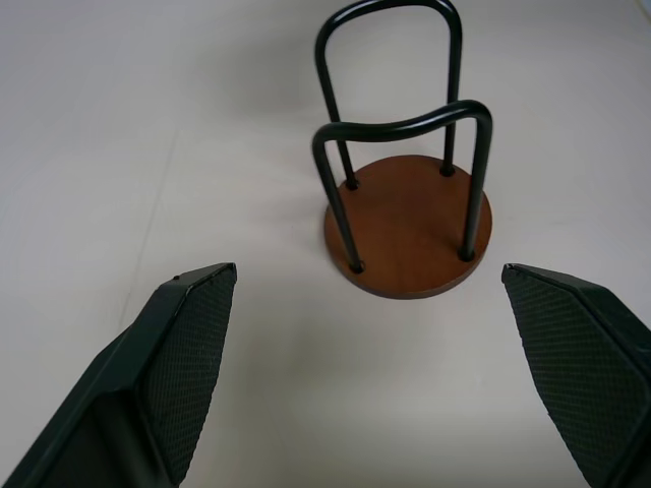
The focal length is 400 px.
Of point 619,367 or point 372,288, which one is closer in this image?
point 619,367

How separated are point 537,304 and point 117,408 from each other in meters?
0.083

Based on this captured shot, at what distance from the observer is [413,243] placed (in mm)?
255

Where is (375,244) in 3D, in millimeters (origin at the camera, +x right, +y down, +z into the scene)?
(33, -1, 261)

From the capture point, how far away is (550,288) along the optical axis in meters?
0.082

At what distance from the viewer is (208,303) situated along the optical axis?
3.32 inches

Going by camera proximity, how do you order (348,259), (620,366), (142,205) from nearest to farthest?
(620,366) → (348,259) → (142,205)

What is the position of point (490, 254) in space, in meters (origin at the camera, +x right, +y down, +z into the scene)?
(0.103, 0.006, 0.250)

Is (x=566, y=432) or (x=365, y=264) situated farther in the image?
(x=365, y=264)

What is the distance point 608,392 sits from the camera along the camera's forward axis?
2.57 inches

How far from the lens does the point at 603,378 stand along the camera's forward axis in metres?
0.067

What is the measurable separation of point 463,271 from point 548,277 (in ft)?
0.510

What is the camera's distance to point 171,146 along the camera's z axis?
1.204 feet

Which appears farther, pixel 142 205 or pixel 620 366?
pixel 142 205

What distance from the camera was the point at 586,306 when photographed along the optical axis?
72 mm

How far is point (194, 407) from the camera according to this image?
0.076m

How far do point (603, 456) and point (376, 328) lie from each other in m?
0.176

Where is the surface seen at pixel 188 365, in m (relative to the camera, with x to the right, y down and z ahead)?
(-0.025, 0.022, 0.073)

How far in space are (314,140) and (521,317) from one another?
0.314ft

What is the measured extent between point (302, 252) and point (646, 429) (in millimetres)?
229

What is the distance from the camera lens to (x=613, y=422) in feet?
0.211

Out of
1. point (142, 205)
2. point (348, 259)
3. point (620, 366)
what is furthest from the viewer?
point (142, 205)

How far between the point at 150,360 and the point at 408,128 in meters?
0.107
